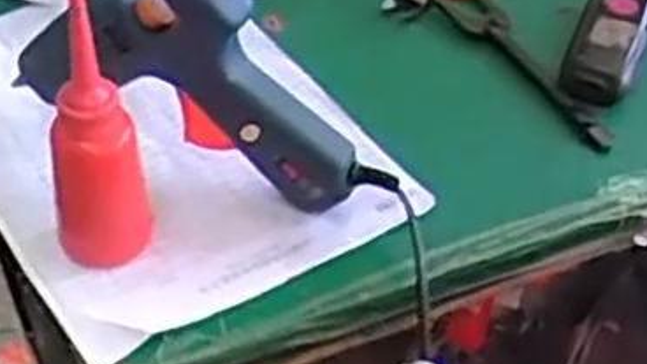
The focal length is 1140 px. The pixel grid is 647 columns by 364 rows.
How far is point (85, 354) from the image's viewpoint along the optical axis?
56.3cm

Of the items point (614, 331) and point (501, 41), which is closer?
point (501, 41)

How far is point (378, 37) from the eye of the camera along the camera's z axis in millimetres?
755

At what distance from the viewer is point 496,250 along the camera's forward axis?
618 mm

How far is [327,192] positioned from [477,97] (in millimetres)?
149

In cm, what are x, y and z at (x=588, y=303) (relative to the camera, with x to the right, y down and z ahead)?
(22.7, 10.4, 97.6)

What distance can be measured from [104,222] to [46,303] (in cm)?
5.3

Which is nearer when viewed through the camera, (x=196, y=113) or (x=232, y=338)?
(x=232, y=338)

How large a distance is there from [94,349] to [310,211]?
0.14m

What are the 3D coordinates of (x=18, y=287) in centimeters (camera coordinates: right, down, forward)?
(-16.0, 5.5, 60.4)

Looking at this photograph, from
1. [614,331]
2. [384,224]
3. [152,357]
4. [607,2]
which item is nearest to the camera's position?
[152,357]

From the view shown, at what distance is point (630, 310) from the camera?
0.94 metres

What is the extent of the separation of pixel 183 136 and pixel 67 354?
14.6 cm

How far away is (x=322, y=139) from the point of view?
61.0cm

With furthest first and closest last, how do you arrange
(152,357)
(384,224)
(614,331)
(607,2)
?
(614,331), (607,2), (384,224), (152,357)

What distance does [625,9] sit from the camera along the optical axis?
73.7 centimetres

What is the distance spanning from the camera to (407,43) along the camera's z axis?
75.3 centimetres

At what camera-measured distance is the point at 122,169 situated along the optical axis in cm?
56.8

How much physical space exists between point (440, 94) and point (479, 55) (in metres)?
0.04

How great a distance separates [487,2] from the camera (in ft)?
2.56

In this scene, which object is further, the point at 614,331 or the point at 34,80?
the point at 614,331

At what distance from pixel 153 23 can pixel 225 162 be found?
3.81 inches

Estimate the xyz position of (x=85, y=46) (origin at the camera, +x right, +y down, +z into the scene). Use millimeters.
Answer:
(-111, -63, 530)
